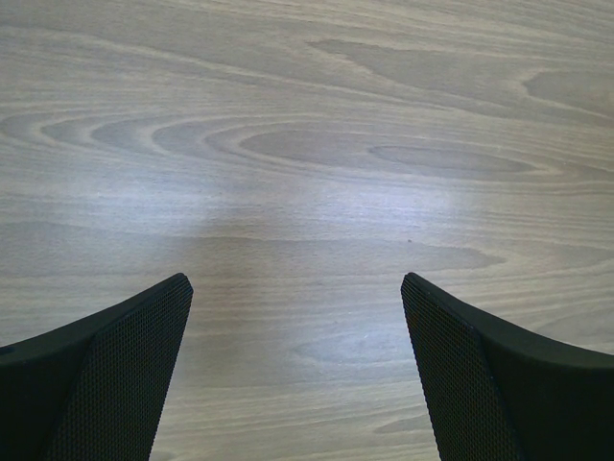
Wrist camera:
Input: What's farther from the viewpoint: pixel [104, 411] or pixel [276, 369]?
Output: pixel [276, 369]
Input: What's farther from the viewpoint: pixel [510, 271] or pixel [195, 424]?
Output: pixel [510, 271]
Input: How far away from the viewer does pixel [475, 201] sit (centimetres)? Digits only.
Output: 31.0
Input: How far into the scene is pixel [536, 190], counting from the camera (centimetres)? Digits only.
Output: 32.7
Input: distance from camera to pixel [417, 392] (centimetres)? Digits only.
Output: 30.1
